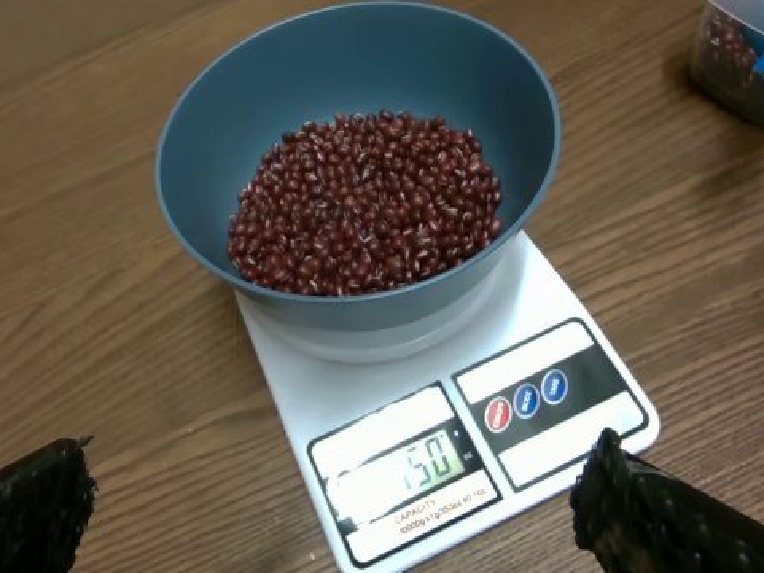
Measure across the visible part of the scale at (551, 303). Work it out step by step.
Actual span ~ 15.2 cm
Opposite edges: (289, 442), (595, 324)
Span in pixels = sqrt((595 - 289)**2 + (442 - 324)**2) = 328 px
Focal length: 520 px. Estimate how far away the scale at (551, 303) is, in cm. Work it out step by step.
Depth = focal length * actual span / span in pixels = 520 * 15.2 / 328 = 24.1 cm
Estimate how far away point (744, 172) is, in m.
0.295
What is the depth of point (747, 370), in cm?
24.1
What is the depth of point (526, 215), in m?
0.181
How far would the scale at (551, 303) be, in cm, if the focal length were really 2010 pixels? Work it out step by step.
Depth = focal length * actual span / span in pixels = 2010 * 15.2 / 328 = 93.1 cm
